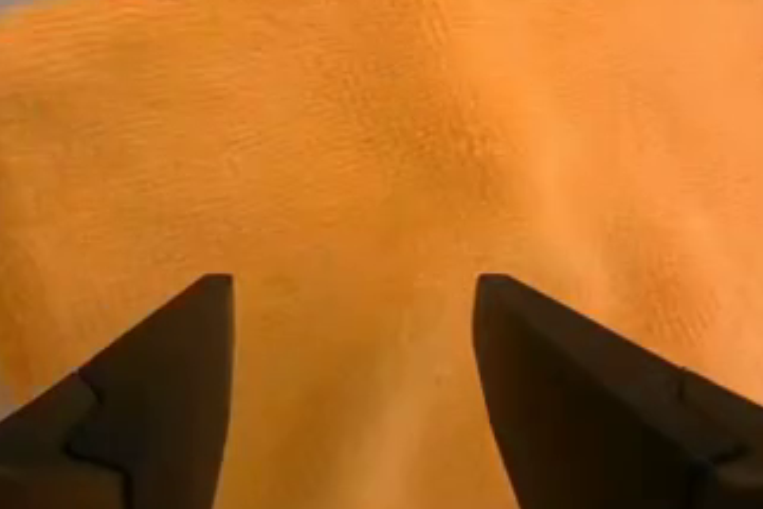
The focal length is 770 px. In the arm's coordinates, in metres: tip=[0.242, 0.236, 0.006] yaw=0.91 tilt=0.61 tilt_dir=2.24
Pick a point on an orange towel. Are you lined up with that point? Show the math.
Orange towel: pixel (666, 86)
Where the gripper would land if lowered straight down: (341, 309)
Offset right in the image: about 0.068 m
Offset up in the image: about 0.044 m
Image right, in the arm's axes = (cos(yaw), sin(yaw)) = (cos(0.91), sin(0.91)) = (0.614, 0.790)
Image up, in the arm's axes = (-sin(yaw), cos(yaw)) = (-0.790, 0.614)
Move = offset right * image right + offset up * image up = 0.068 * (0.614, 0.790) + 0.044 * (-0.790, 0.614) = (0.007, 0.081) m
Goal = tip + move = (0.242, 0.236) + (0.007, 0.081) = (0.249, 0.317) m
Length of the move = sqrt(0.007^2 + 0.081^2) = 0.081 m
Lined up (within 0.02 m)? 0.081 >= 0.02, so no
